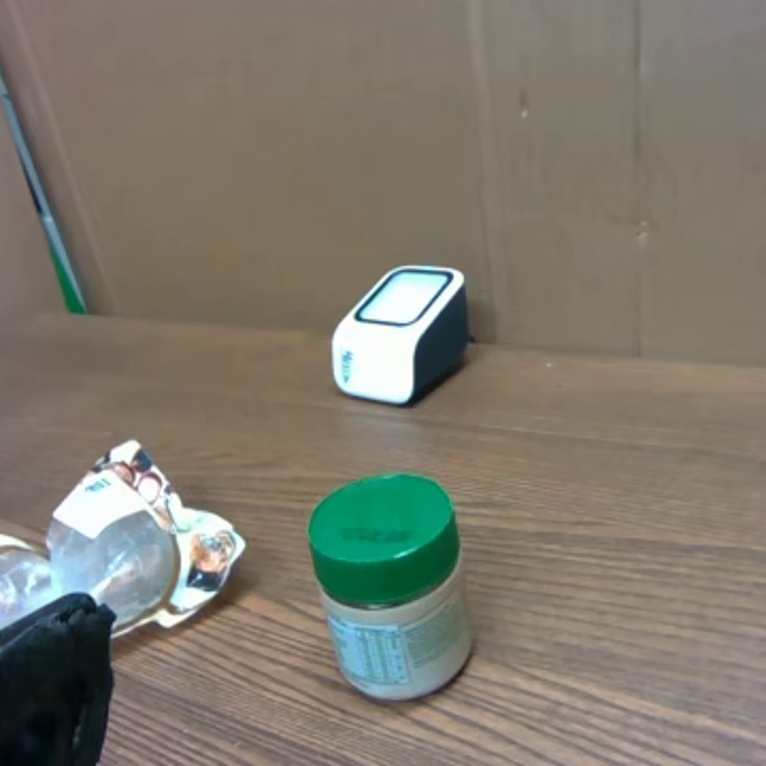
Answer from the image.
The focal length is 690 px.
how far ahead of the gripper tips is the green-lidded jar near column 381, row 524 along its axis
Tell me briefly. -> 17.9 cm in the pointing direction.
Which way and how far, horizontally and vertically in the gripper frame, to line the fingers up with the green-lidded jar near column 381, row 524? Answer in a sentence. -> The gripper should go 4.1 cm to the left and 11.3 cm down.
